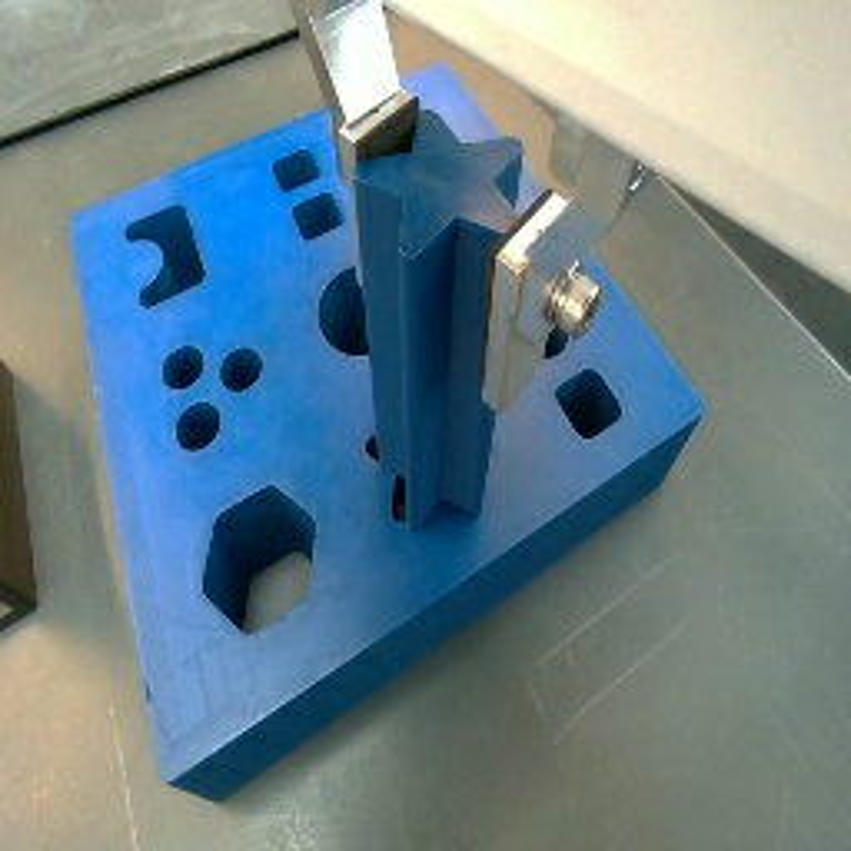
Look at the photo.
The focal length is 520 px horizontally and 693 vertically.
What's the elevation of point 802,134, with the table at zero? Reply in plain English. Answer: Its height is 0.192 m.
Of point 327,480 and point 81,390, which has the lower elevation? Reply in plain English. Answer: It's point 81,390.
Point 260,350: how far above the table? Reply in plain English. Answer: Its height is 0.050 m.
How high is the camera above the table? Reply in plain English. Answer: It's 0.230 m up.
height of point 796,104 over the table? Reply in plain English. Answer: Its height is 0.194 m.
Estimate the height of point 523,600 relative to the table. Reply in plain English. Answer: It's 0.000 m up.
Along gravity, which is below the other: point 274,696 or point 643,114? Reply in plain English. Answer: It's point 274,696.
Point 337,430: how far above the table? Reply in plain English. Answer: It's 0.050 m up.
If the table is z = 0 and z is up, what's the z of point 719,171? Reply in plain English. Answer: Its height is 0.186 m.
